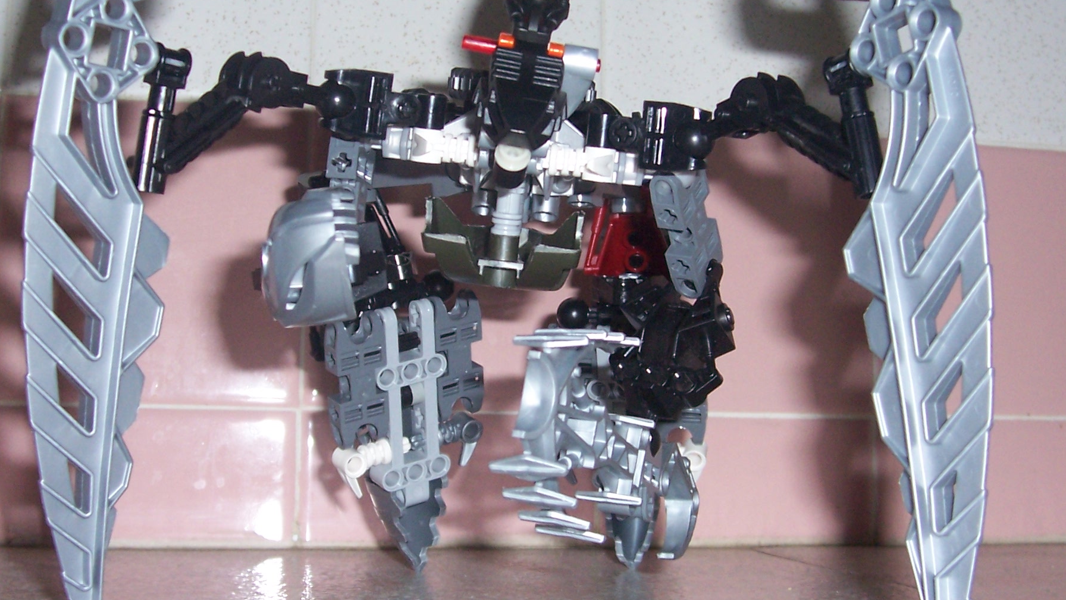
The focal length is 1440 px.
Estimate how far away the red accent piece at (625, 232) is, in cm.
46.2
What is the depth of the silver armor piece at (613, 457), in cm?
43.8
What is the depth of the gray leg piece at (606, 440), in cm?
43.8
